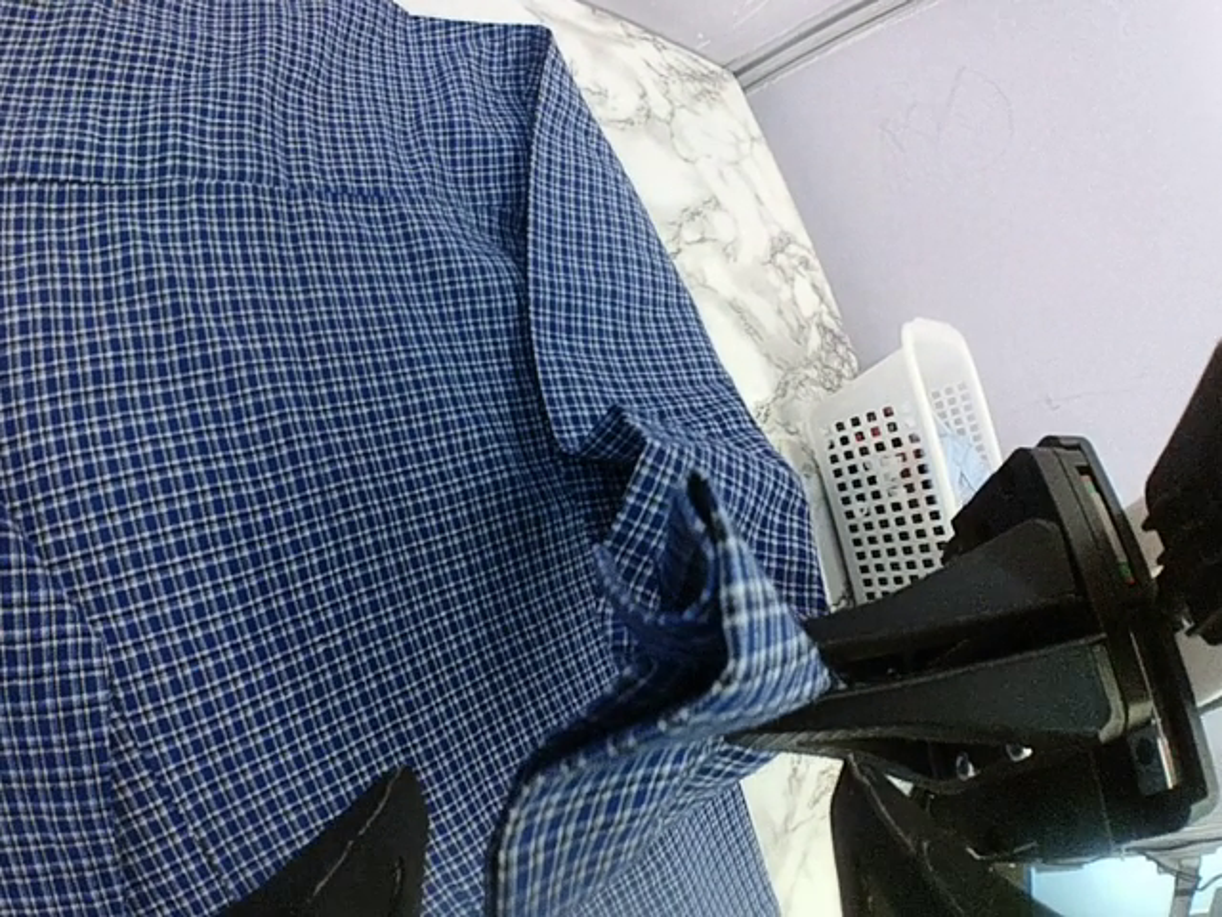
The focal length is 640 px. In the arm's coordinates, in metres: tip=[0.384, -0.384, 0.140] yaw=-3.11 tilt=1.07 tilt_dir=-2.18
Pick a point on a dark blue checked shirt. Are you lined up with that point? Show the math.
Dark blue checked shirt: at (392, 476)
Spot straight below the gripper: (330, 743)
Offset right in the picture ≈ 0.016 m
Offset up in the picture ≈ 0.092 m
Picture right, in the arm's axes = (cos(yaw), sin(yaw)) = (cos(-3.11), sin(-3.11)) = (-1.000, -0.032)
Picture up, in the arm's axes = (-sin(yaw), cos(yaw)) = (0.032, -1.000)
Move = offset right · picture right + offset up · picture up = 0.016 · (-1.000, -0.032) + 0.092 · (0.032, -1.000) = (-0.013, -0.093) m
Goal = tip + move = (0.384, -0.384) + (-0.013, -0.093) = (0.371, -0.477) m
Length of the move = √((-0.013)² + (-0.093)²) = 0.094 m
Lined up (within 0.02 m)? 0.094 ≥ 0.02, so no
